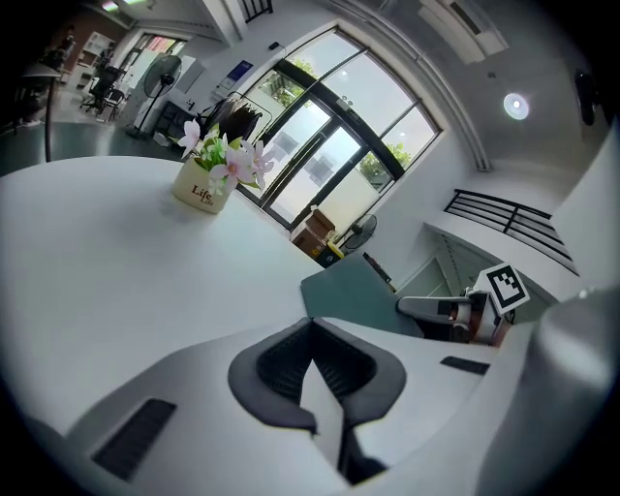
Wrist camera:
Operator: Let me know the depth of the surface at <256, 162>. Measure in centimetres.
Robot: approx. 22.2 centimetres
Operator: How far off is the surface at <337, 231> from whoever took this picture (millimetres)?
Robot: approx. 3231 millimetres
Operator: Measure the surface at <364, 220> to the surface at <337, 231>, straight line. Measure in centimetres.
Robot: approx. 63.6 centimetres
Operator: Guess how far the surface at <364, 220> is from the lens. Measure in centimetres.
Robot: approx. 296.3 centimetres
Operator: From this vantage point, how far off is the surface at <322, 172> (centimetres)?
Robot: approx. 273.8 centimetres
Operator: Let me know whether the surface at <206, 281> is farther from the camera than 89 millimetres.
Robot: yes
